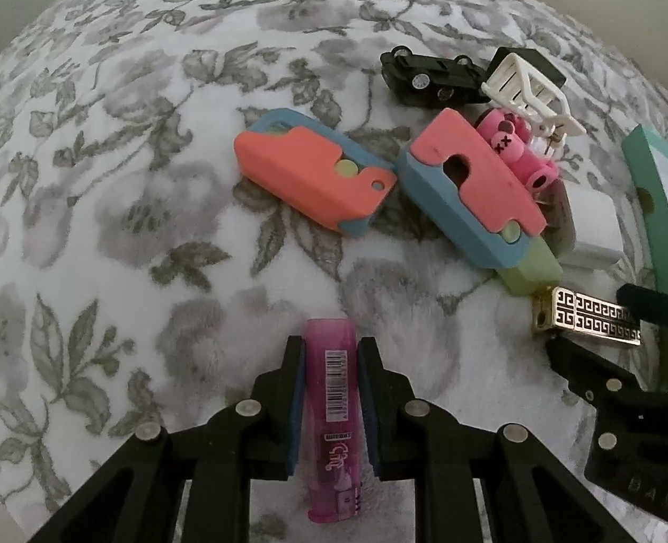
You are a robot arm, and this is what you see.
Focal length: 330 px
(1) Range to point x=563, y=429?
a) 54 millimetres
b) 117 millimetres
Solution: b
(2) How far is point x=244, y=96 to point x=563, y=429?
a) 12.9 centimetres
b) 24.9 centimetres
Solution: b
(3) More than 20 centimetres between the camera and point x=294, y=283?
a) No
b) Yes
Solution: a
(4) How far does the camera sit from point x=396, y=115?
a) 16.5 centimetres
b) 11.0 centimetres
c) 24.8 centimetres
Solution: a
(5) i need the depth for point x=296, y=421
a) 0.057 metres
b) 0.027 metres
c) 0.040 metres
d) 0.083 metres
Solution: d
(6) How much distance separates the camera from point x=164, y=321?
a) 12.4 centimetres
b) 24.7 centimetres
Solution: a
